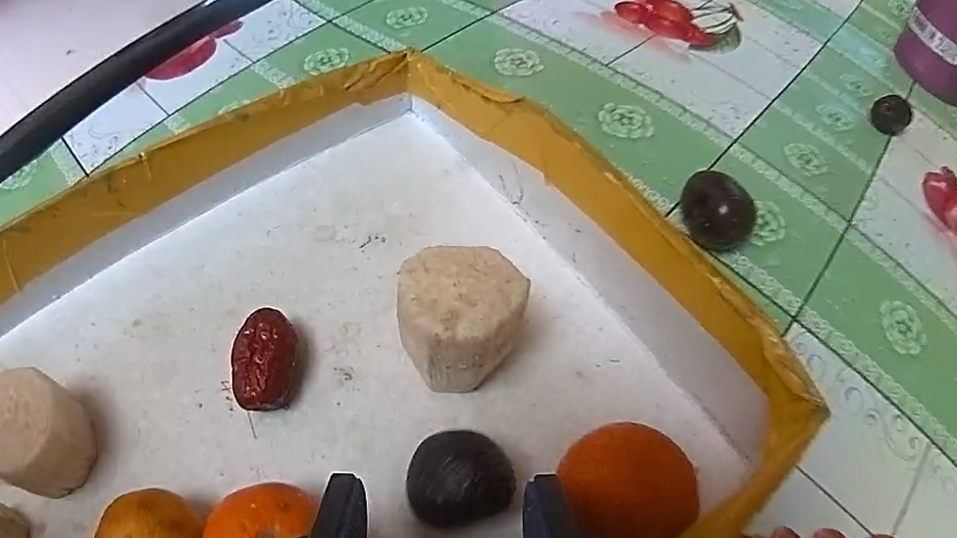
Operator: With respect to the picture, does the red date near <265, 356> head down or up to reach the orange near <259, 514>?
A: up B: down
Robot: B
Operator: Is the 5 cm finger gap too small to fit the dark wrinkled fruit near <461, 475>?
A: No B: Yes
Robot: A
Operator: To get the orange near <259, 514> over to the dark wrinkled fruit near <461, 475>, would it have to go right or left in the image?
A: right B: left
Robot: A
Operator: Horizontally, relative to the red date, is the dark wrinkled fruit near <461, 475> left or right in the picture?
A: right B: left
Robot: A
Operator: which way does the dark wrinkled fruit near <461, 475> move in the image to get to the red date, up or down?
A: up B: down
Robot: A
